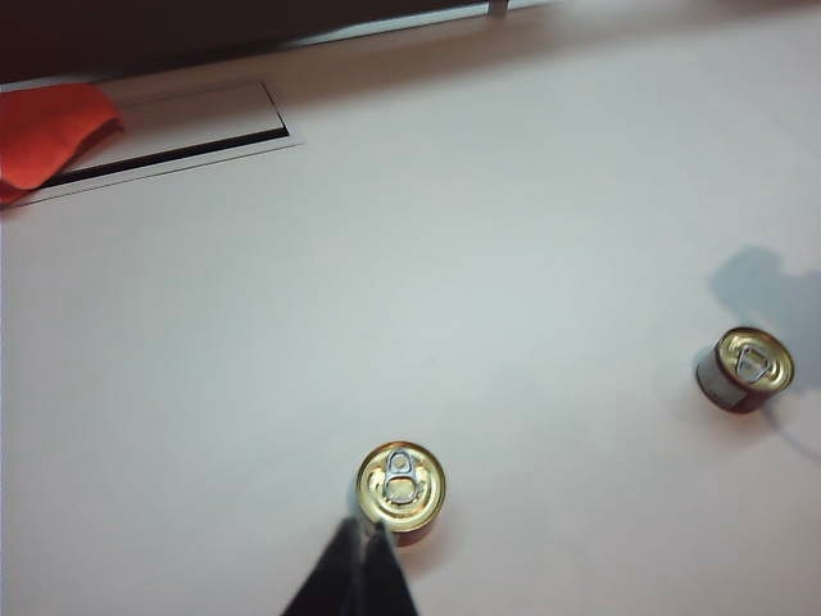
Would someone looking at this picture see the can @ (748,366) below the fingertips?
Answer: No.
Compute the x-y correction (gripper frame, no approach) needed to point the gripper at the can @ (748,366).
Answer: Right by 244 millimeters, down by 163 millimeters.
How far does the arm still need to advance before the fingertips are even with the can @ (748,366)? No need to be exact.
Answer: ~290 millimeters.
